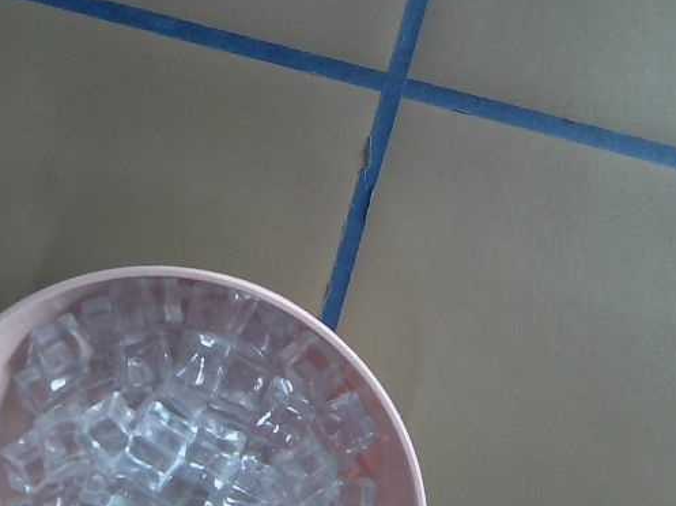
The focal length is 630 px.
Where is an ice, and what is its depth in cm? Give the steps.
Pixel: (23, 456)
Edges: (19, 438), (30, 491)
Span in the image = sqrt((30 - 19)**2 + (491 - 438)**2) = 54 px
Physical span ~ 2.4 cm
Depth = focal length * physical span / span in the image = 630 * 2.4 / 54 = 28.0 cm
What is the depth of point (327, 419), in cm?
28.0
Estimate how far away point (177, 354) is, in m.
0.271
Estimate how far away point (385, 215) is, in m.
0.324
